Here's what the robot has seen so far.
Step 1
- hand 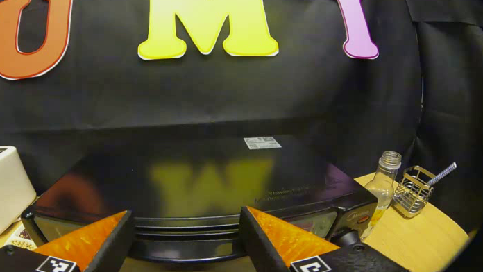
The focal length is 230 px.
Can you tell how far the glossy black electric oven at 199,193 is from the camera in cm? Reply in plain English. The glossy black electric oven at 199,193 sits about 17.9 cm away.
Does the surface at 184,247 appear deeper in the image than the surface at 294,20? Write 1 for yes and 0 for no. 0
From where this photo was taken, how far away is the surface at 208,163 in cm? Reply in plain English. Roughly 23.7 cm.
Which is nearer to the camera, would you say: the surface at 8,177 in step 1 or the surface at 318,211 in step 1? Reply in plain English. The surface at 318,211 in step 1, it seems.
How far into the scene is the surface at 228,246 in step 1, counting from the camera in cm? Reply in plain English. It's roughly 13.3 cm from the lens.
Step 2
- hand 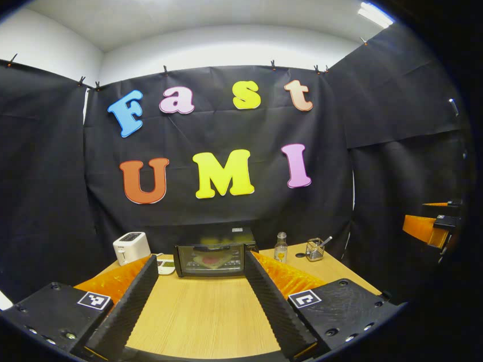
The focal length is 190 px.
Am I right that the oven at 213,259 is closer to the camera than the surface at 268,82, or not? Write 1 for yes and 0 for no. 1
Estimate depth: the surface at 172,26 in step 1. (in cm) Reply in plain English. 41.4 cm or so.
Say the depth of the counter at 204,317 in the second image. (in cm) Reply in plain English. The camera is 38.8 cm from the counter at 204,317 in the second image.
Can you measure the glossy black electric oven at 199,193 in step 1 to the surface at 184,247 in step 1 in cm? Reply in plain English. Best guess: 6.0 cm.
